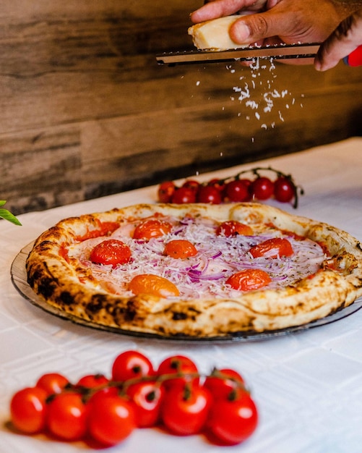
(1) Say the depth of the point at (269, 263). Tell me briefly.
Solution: Close to 0.885 m.
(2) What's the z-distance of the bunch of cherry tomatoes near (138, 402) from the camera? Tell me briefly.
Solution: Around 0.641 m.
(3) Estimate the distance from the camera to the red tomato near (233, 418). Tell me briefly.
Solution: Somewhere near 0.626 m.
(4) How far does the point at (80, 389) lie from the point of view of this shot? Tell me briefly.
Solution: Its depth is about 0.632 m.
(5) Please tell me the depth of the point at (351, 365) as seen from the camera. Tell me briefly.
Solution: I'd say 0.742 m.
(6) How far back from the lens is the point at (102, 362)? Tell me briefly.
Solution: Roughly 0.739 m.
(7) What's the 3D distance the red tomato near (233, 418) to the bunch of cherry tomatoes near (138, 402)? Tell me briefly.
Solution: It comes to 0.066 m.
